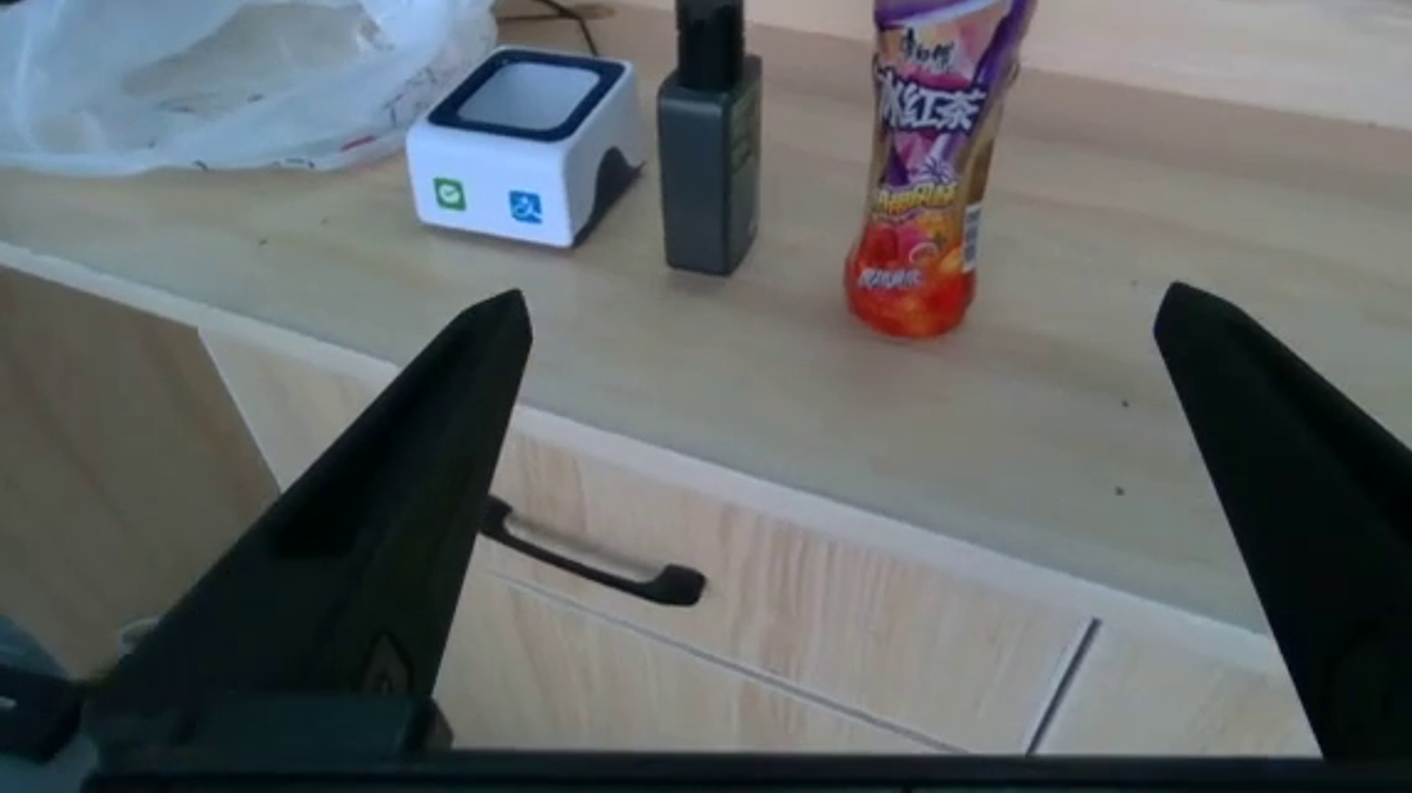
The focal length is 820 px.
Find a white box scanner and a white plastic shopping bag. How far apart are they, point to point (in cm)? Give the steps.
White box scanner: at (526, 147), depth: about 42.0 cm
White plastic shopping bag: at (256, 28), depth: about 65.9 cm
Offset across the image: about 33.6 cm
Depth offset = 65.9 - 42.0 = 23.9 cm
Distance = sqrt(offset across the image^2 + depth offset^2) = sqrt(33.6^2 + 23.9^2) = 41.2 cm
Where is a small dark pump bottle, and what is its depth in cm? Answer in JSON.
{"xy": [707, 102], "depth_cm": 36.9}
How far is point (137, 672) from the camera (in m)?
0.063
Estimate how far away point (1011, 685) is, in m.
0.343
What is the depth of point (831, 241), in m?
0.462
